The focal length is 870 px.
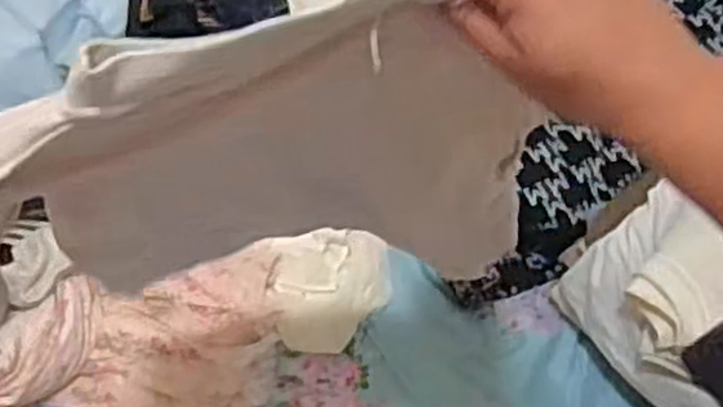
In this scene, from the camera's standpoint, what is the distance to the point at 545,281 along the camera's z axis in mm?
982

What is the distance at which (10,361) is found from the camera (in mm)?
855

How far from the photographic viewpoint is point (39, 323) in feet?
2.85

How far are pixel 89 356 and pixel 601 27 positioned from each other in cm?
72.1

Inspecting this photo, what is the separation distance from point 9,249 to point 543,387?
0.60 meters

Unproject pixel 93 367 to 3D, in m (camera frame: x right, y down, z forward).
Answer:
(-0.286, 0.175, 0.909)

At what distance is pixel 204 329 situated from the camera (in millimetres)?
936

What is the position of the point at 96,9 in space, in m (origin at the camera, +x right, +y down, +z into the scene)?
(-0.269, -0.196, 0.875)

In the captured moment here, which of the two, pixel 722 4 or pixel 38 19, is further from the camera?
pixel 722 4

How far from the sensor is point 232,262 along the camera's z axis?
0.97m

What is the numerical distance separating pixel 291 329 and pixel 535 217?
0.945 feet

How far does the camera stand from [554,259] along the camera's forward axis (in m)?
0.96

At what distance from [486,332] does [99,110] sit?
0.67 metres

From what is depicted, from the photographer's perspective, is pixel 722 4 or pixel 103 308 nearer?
pixel 103 308

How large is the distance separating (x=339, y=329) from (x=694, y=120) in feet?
2.22

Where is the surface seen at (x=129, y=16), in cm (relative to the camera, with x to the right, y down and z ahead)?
(-23.9, -19.3, 89.4)

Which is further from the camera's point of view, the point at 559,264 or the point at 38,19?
the point at 559,264

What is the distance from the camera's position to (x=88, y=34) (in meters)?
0.87

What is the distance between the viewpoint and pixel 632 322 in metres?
0.87

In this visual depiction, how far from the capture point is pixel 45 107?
36.9 cm

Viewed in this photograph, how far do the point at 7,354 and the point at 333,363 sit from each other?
342mm
